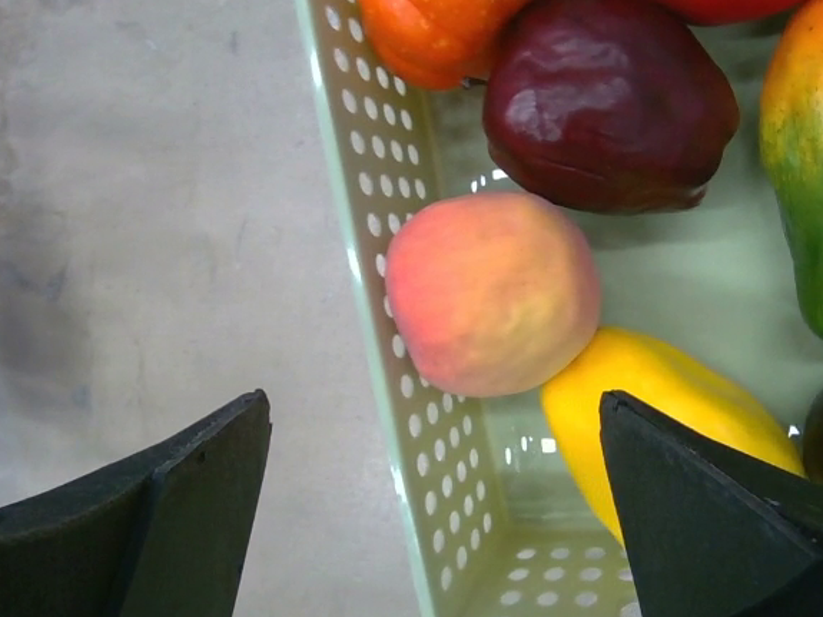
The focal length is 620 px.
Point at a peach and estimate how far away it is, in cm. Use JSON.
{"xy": [491, 278], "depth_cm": 19.4}
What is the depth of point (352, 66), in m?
0.225
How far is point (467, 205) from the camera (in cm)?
20.3
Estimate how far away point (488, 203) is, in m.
0.203
